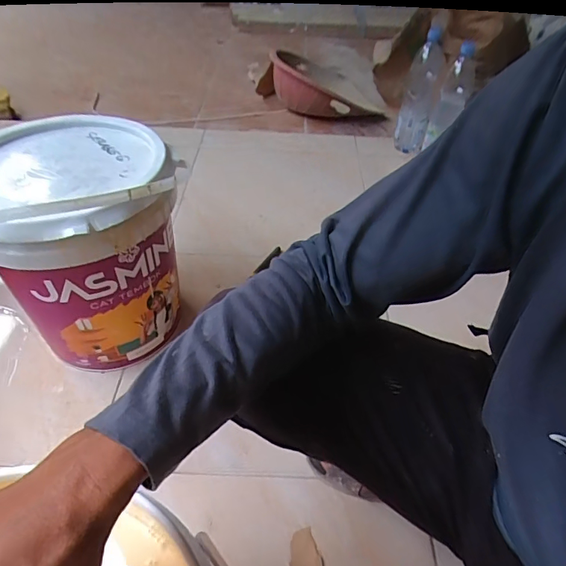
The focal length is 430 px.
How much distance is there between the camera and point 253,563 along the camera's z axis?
0.566 metres

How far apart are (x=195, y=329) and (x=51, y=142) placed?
0.541 metres

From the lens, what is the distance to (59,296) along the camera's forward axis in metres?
0.620

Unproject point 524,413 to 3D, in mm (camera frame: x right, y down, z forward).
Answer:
(162, 88, 289)

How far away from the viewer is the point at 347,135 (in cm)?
140.1

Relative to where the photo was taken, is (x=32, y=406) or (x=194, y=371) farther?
(x=32, y=406)

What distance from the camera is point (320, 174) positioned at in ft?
4.465

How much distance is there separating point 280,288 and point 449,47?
63.29 inches

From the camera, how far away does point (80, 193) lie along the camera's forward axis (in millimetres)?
603

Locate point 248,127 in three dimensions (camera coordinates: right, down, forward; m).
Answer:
(-0.122, -0.556, 1.550)

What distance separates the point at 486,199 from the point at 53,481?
0.283 meters

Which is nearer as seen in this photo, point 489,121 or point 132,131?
point 489,121

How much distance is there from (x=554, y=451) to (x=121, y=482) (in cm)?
26.3

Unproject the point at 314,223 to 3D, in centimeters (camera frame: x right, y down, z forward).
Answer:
(9.8, -18.7, 136.1)

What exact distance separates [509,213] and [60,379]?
74.4 cm

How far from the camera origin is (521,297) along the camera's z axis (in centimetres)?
26.8

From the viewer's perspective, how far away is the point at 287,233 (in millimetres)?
1295

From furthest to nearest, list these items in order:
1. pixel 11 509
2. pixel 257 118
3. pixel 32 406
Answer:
1. pixel 257 118
2. pixel 32 406
3. pixel 11 509

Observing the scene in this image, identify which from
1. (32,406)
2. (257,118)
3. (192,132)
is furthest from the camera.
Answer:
(257,118)

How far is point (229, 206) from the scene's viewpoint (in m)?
1.158

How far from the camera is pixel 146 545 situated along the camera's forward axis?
0.333 metres

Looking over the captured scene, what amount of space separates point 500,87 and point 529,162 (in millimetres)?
54

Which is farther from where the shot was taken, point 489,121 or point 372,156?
point 372,156
